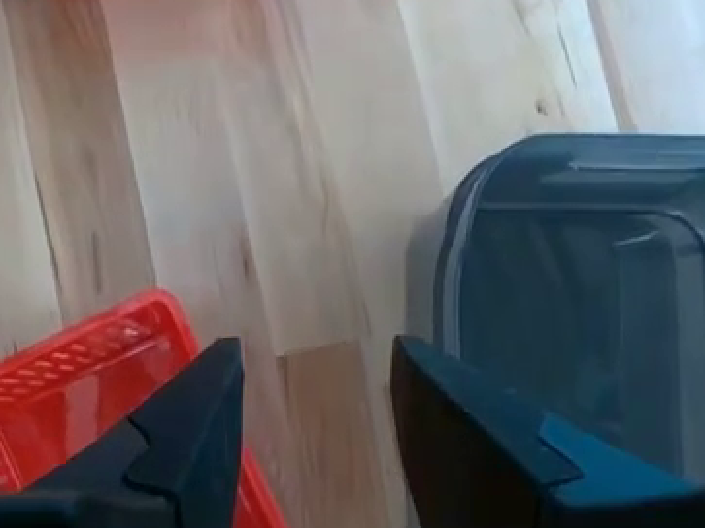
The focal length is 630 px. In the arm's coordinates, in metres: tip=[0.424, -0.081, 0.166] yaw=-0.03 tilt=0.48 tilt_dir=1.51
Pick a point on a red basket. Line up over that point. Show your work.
Red basket: pixel (68, 428)
Spot straight below the gripper: (279, 345)
Error right in the picture ≈ -0.091 m
Error up in the picture ≈ -0.036 m
Picture right, in the arm's axes = (cos(yaw), sin(yaw)) = (cos(-0.03), sin(-0.03)) = (1.000, -0.030)
Picture up, in the arm's axes = (-sin(yaw), cos(yaw)) = (0.030, 1.000)
Move = error right * picture right + error up * picture up = -0.091 * (1.000, -0.030) + (-0.036) * (0.030, 1.000) = (-0.092, -0.033) m
New position = tip + move = (0.424, -0.081) + (-0.092, -0.033) = (0.332, -0.114) m
Length of the move = sqrt((-0.092)^2 + (-0.033)^2) = 0.098 m
Lined up to begin with (within 0.02 m)? 0.098 >= 0.02, so no
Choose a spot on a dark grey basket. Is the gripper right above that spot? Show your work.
Dark grey basket: pixel (622, 296)
Spot straight below the gripper: (279, 345)
Error right in the picture ≈ 0.156 m
Error up in the picture ≈ 0.022 m
Picture right, in the arm's axes = (cos(yaw), sin(yaw)) = (cos(-0.03), sin(-0.03)) = (1.000, -0.030)
Picture up, in the arm's axes = (-sin(yaw), cos(yaw)) = (0.030, 1.000)
Move = error right * picture right + error up * picture up = 0.156 * (1.000, -0.030) + 0.022 * (0.030, 1.000) = (0.157, 0.017) m
New position = tip + move = (0.424, -0.081) + (0.157, 0.017) = (0.581, -0.064) m
Length of the move = sqrt(0.157^2 + 0.017^2) = 0.158 m
Lined up (within 0.02 m)? 0.158 >= 0.02, so no
